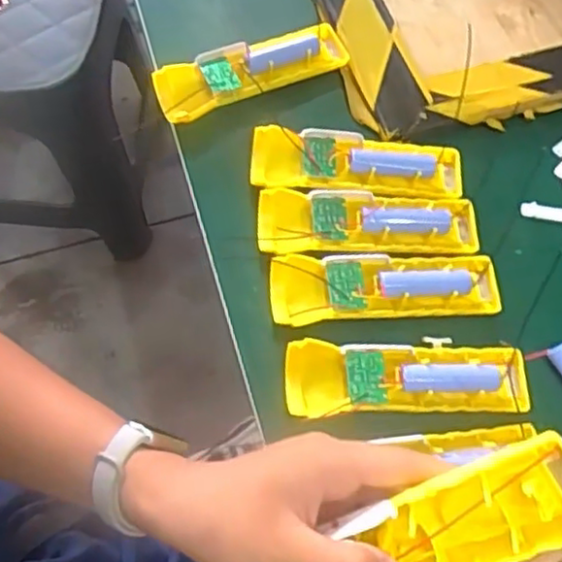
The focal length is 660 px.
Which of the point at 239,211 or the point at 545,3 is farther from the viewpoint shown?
the point at 545,3

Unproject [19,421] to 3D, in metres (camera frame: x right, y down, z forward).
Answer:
(-0.159, 0.086, 0.396)

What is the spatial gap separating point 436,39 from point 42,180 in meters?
0.94

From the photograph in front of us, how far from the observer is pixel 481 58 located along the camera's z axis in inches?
22.38

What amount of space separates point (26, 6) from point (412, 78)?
60.1 cm

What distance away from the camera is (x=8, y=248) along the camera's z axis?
1266 millimetres

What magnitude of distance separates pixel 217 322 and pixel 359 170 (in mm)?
758

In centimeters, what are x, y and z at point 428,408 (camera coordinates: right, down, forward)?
(9.9, 8.6, 46.3)

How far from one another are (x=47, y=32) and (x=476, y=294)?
0.69 meters

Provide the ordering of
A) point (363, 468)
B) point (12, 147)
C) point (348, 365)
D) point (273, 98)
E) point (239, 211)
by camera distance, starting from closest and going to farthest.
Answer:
point (363, 468)
point (348, 365)
point (239, 211)
point (273, 98)
point (12, 147)

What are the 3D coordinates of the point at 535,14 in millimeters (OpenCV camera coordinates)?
(228, -240, 594)

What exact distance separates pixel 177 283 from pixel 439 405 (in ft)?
2.78

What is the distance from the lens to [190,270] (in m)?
1.25

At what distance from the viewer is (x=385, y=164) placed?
51.1 centimetres

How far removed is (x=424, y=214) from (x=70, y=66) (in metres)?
0.59

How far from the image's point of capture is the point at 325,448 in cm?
31.5

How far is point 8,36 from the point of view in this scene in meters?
0.86

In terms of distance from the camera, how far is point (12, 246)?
1.26 meters

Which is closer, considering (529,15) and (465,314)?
(465,314)

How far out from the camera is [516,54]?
1.887ft

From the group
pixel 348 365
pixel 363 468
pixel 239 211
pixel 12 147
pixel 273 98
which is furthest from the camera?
pixel 12 147

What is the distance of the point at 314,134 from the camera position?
1.692 ft

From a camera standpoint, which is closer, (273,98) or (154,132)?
(273,98)
